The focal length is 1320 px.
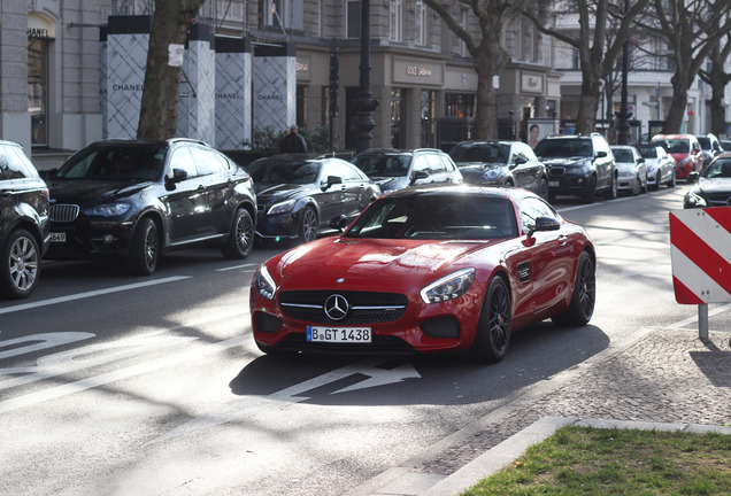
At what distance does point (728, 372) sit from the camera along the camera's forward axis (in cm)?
912

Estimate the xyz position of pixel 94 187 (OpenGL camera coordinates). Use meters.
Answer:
(-3.26, 0.73, -15.92)

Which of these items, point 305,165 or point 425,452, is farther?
point 305,165

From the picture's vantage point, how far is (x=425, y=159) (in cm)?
2481

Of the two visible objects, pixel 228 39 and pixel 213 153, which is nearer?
pixel 213 153

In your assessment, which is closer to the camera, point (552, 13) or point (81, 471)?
point (81, 471)

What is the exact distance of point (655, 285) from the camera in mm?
15164

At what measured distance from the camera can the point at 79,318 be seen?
12.1m

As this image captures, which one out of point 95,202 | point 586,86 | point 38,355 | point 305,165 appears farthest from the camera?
point 586,86

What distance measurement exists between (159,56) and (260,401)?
46.6 feet

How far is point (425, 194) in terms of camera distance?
10977 mm

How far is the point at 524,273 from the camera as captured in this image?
10250 millimetres

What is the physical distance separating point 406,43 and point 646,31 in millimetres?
19137

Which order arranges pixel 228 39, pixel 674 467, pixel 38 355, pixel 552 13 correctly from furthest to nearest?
pixel 552 13 > pixel 228 39 > pixel 38 355 > pixel 674 467

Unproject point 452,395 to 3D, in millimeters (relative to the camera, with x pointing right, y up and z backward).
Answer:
(564, -961, -8586)

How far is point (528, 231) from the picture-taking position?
10711mm

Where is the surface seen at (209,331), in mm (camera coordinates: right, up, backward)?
(-1343, -719, -11383)

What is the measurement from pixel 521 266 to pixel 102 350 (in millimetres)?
3317

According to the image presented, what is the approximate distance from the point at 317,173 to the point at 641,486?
49.2 feet

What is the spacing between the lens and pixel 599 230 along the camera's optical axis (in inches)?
937

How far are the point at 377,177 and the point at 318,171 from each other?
3.60m

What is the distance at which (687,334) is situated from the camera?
35.9 feet

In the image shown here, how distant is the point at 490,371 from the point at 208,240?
8.47 meters
